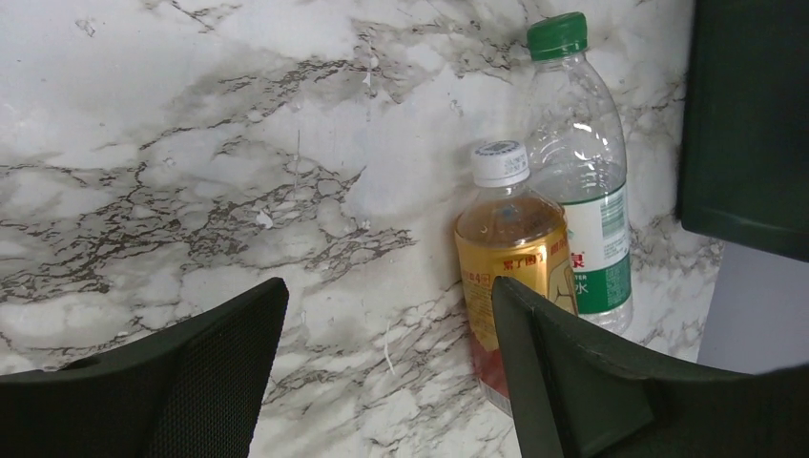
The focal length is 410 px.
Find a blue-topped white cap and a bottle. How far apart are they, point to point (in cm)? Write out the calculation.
Blue-topped white cap: pixel (501, 171), depth ≈ 21.9 cm
Bottle: pixel (509, 226), depth ≈ 22.3 cm
Difference in the image plane ≈ 3.0 cm
Depth difference = 22.3 - 21.9 = 0.4 cm
Distance = √(difference in the image plane² + depth difference²) = √(3.0² + 0.4²) = 3.0 cm
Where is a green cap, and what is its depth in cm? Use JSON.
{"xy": [557, 33], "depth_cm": 22.3}
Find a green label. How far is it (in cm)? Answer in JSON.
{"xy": [605, 283], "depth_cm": 27.8}
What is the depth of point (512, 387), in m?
0.126
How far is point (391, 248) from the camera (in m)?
0.242
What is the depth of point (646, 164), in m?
0.395
